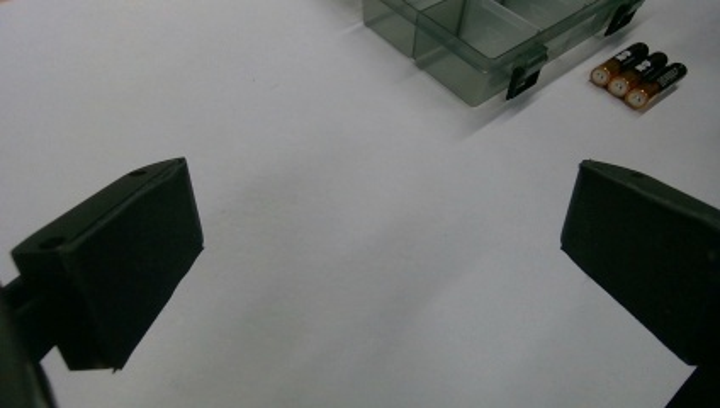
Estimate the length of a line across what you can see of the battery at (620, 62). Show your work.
Physical size ≈ 4.9 cm
Edge pixels: (592, 82), (645, 45)
Size in the image = √((645 − 592)² + (82 − 45)²) = 65 px
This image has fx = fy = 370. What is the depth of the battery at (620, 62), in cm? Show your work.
Distance from the camera = focal length × physical size / size in the image = 370 × 4.9 / 65 = 27.9 cm
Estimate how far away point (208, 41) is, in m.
0.290
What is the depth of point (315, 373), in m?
0.167
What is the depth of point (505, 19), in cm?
27.5
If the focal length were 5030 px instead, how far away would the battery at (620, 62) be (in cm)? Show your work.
Distance from the camera = focal length × physical size / size in the image = 5030 × 4.9 / 65 = 379.2 cm
